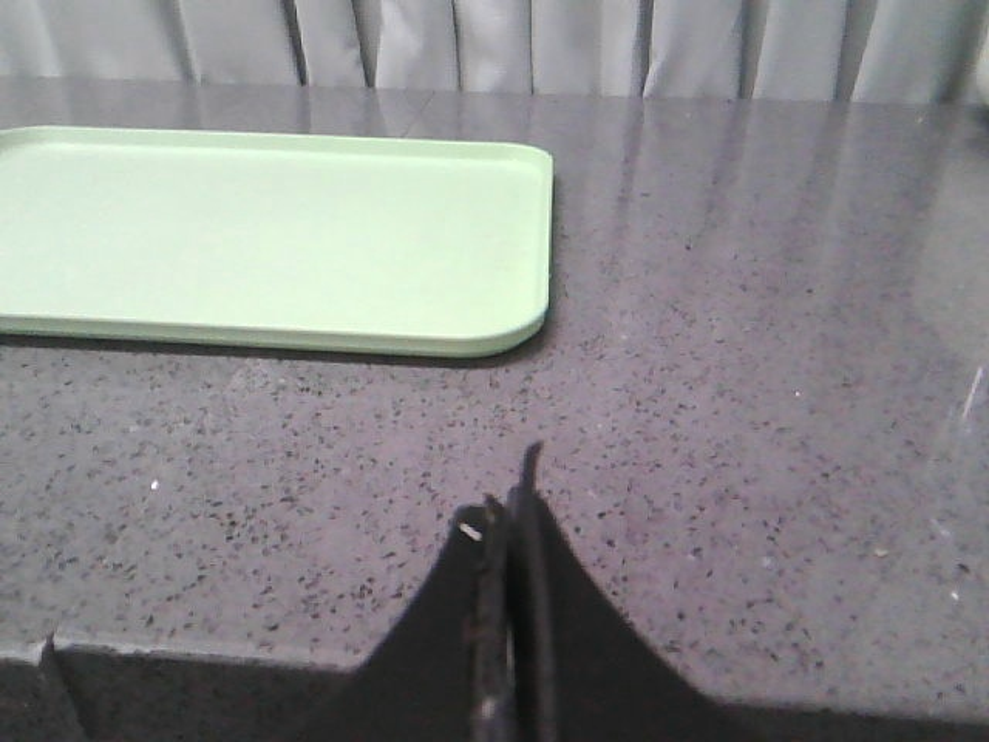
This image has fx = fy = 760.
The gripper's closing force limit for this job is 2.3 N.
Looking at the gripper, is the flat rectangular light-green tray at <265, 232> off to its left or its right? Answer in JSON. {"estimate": "left"}
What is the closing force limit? 2.3 N
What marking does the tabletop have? It is covered in small dark speckles, with a few lighter ones.
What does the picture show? A shallow light-green tray sits on a speckled stone-like surface, with a dark gripper in the foreground and a pale pleated curtain behind.
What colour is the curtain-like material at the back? It is a pale grey or whitish colour.
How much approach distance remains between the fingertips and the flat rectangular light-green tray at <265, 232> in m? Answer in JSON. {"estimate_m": 0.292}
